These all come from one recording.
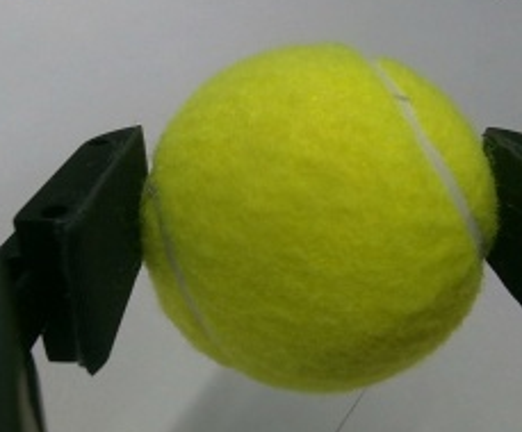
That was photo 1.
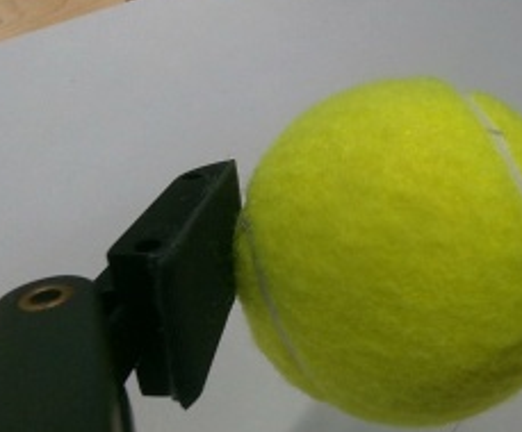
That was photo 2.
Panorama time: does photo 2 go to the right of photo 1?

no

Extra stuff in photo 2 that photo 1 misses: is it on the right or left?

left

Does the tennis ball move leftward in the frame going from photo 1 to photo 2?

no

